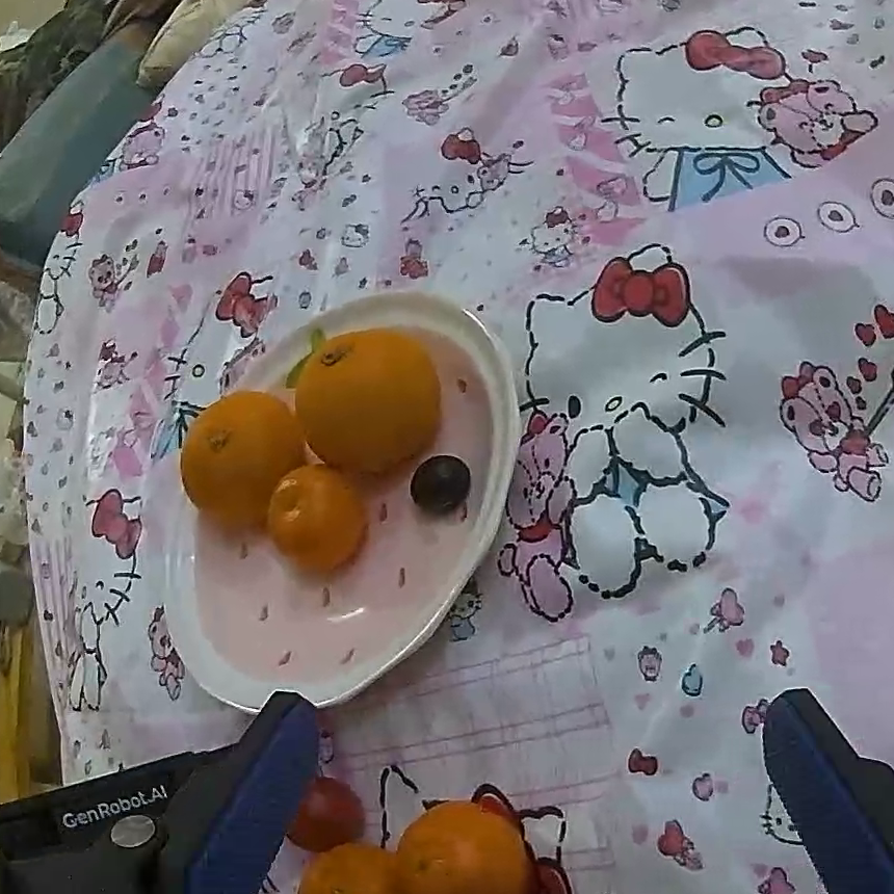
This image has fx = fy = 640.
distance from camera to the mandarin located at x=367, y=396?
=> ~0.238 m.
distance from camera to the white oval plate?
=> ~0.270 m.
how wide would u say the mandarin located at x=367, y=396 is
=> ~0.058 m.
